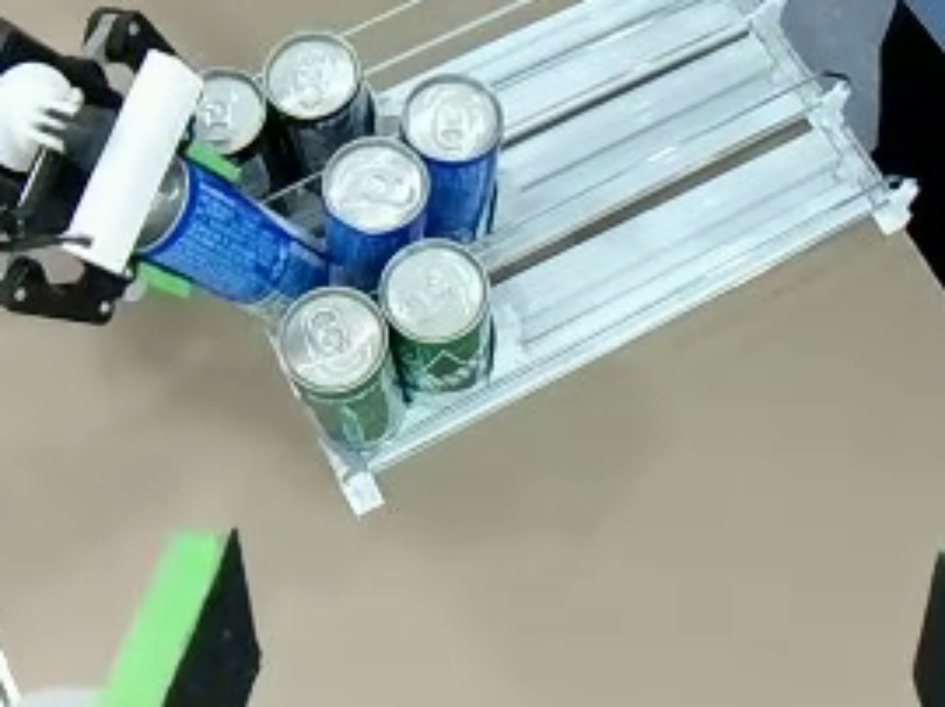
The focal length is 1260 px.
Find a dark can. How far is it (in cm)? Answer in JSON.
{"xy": [432, 285], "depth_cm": 59.0}
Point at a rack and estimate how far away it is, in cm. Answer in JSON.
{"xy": [680, 155], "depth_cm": 77.4}
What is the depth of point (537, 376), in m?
0.71
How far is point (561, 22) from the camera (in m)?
0.81
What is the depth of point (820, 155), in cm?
77.7
